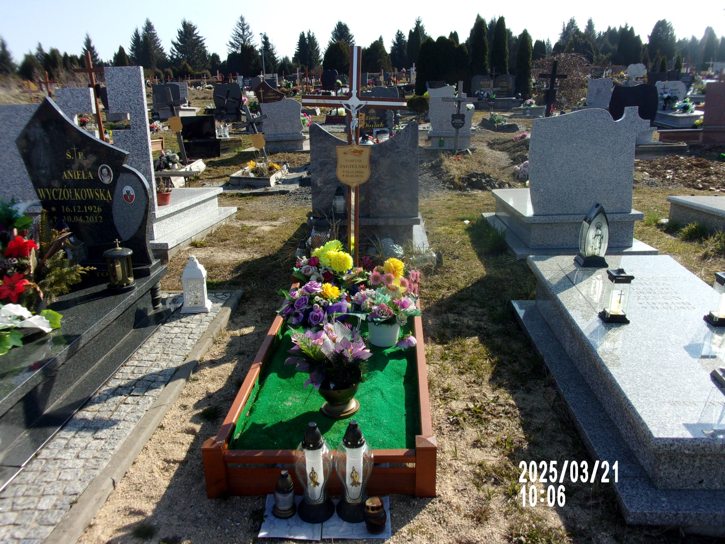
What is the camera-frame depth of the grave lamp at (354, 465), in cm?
214.5
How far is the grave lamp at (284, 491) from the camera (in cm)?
201.5
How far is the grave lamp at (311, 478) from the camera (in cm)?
214.2
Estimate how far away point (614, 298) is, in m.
2.683
